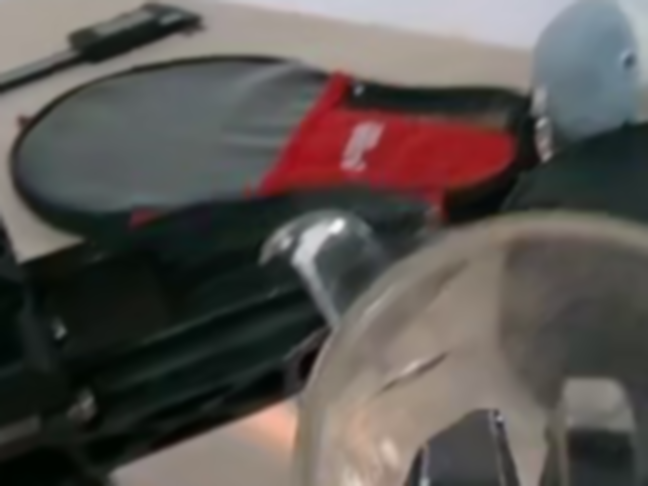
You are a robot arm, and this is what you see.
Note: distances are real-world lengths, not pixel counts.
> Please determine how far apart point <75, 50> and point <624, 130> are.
Straight line: 15.3 in.
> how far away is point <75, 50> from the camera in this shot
About 27.0 in from the camera.
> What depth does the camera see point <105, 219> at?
I'd estimate 18.5 in.
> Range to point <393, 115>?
It's about 19.7 in away.
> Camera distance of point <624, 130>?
17.7 in.
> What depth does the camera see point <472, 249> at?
Around 5.6 in.
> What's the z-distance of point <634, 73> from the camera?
Depth: 17.5 in.
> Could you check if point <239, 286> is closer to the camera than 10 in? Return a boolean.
true
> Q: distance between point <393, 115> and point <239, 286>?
It's about 13.7 in.
